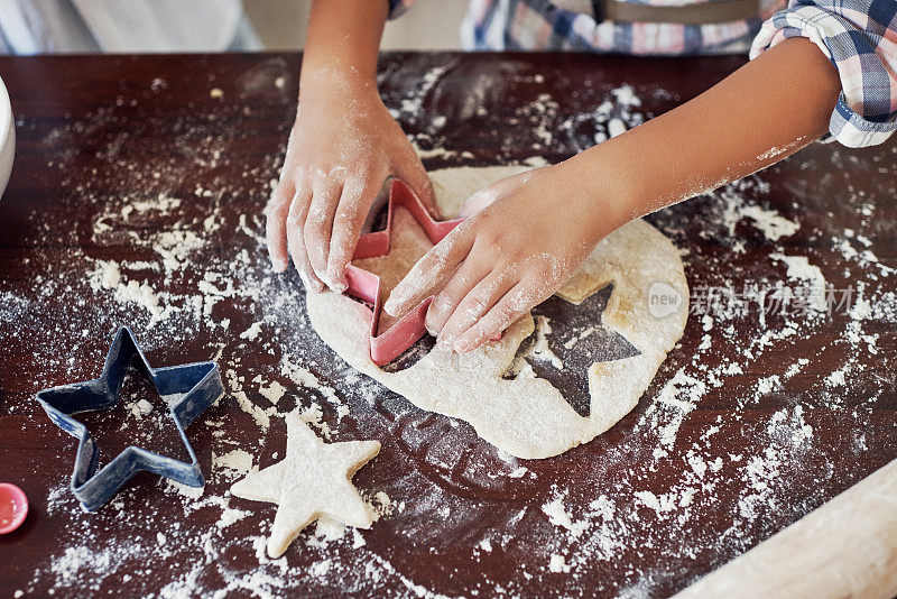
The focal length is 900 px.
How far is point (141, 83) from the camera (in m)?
0.67
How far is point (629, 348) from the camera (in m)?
0.53
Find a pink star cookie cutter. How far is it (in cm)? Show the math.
Position in the image: (370, 280)
Endpoints: (381, 363), (404, 184)
Span in pixels = √((404 − 381)² + (363 − 184)²) = 180 px
Actual span ≈ 10.5 cm
Distance = focal length × actual span ÷ span in pixels = 900 × 10.5 ÷ 180 = 52.5 cm
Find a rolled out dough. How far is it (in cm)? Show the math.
Position in the image: (482, 368)
Endpoints: (321, 338), (684, 328)
Span in pixels = √((684 − 321)² + (338 − 328)²) = 363 px
Actual span ≈ 20.7 cm
Distance = focal length × actual span ÷ span in pixels = 900 × 20.7 ÷ 363 = 51.3 cm
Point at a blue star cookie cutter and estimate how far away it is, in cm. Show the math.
Position in the image: (107, 396)
Endpoints: (75, 457), (214, 362)
Span in pixels = √((214 − 75)² + (457 − 362)²) = 168 px
Actual span ≈ 8.9 cm
Distance = focal length × actual span ÷ span in pixels = 900 × 8.9 ÷ 168 = 47.7 cm
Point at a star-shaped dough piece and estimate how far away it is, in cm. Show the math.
Position in the image: (310, 484)
Endpoints: (243, 498), (379, 443)
Span in pixels = √((379 − 243)² + (498 − 443)²) = 147 px
Actual span ≈ 7.5 cm
Distance = focal length × actual span ÷ span in pixels = 900 × 7.5 ÷ 147 = 45.9 cm
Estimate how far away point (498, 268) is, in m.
0.50
